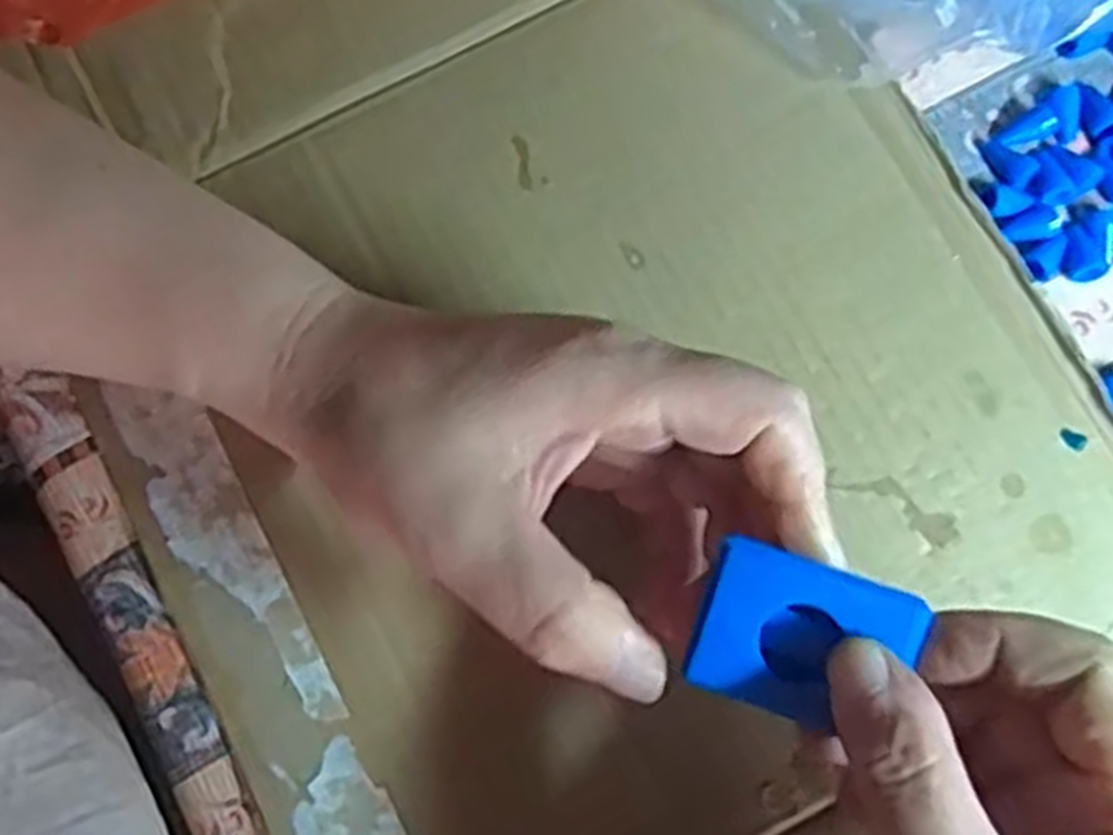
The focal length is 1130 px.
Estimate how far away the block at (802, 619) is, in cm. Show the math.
Endpoints: (704, 590), (917, 666)
True span ≈ 4.9 cm
Apparent span = sqrt((917 - 704)^2 + (666 - 590)^2) = 226 px
Depth = focal length * true span / apparent span = 1130 * 4.9 / 226 = 24.5 cm
